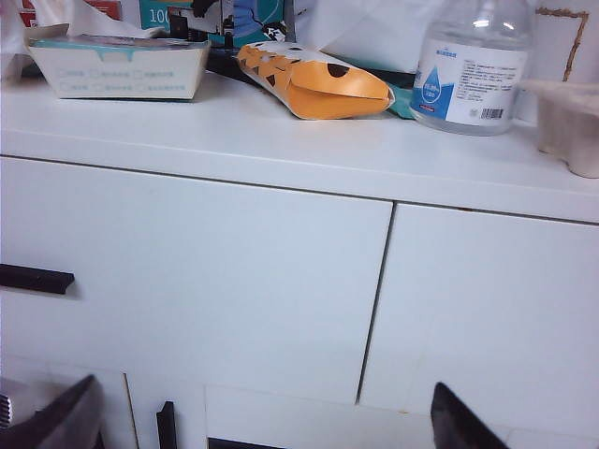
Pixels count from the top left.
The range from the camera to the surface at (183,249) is 29 centimeters.
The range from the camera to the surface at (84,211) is 29 centimeters.
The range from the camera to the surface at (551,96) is 27 centimeters.
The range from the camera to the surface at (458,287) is 28 centimeters.
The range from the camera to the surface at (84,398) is 9 centimeters.
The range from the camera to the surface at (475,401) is 33 centimeters.
